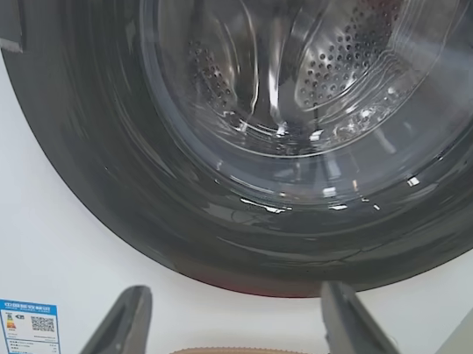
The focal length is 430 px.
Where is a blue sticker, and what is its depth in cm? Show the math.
Location: (31, 334)
Edges: (4, 332), (57, 327)
Apparent span = sqrt((57 - 4)^2 + (332 - 327)^2) = 53 px
Real span ≈ 7.1 cm
Depth = focal length * real span / apparent span = 430 * 7.1 / 53 = 57.6 cm
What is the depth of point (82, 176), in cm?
37.1
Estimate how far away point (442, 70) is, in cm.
38.4
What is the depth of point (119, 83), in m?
0.35
